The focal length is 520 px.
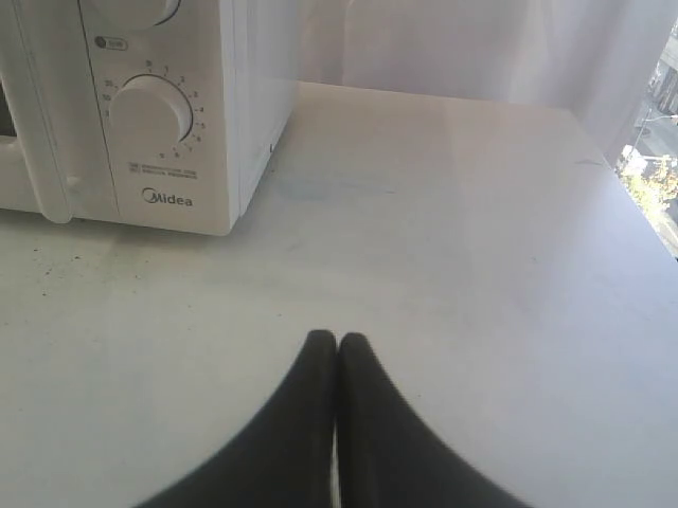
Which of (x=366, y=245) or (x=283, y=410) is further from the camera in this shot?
(x=366, y=245)

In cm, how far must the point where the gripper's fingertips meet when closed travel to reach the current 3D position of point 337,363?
2.1

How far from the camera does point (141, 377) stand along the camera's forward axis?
305mm

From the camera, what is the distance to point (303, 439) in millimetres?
74

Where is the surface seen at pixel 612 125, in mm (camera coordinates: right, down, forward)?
(404, -157, 775)

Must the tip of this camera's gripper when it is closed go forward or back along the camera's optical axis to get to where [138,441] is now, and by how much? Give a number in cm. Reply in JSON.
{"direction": "forward", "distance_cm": 15.2}

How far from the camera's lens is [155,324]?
0.34 m

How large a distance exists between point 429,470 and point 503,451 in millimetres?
246

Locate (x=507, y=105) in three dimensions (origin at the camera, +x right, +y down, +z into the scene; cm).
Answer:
(23.2, -17.3, 71.7)

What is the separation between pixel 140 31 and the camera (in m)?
0.30

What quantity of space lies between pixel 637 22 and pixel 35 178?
0.73 m

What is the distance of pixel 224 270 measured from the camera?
0.39 meters

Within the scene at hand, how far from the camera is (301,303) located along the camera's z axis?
0.37 m

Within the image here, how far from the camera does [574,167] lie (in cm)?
57.5

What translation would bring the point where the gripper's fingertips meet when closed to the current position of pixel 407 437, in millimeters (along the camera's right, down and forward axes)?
(11, -2, -44)

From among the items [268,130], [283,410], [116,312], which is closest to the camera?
[283,410]

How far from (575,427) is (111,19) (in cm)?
34.8

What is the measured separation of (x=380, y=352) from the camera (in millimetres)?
335

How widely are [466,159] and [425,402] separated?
0.33 metres

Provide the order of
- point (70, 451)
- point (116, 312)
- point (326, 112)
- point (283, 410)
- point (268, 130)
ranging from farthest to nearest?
point (326, 112), point (268, 130), point (116, 312), point (70, 451), point (283, 410)

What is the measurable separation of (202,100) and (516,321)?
0.846ft

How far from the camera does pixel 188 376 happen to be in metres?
0.31

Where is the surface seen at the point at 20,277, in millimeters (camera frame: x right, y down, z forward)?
(-221, 32, 367)

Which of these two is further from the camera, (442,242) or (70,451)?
(442,242)

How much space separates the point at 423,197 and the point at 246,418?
283 millimetres

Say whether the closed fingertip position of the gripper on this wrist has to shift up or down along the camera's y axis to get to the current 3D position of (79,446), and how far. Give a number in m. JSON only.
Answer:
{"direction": "down", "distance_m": 0.077}

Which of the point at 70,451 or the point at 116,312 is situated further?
the point at 116,312
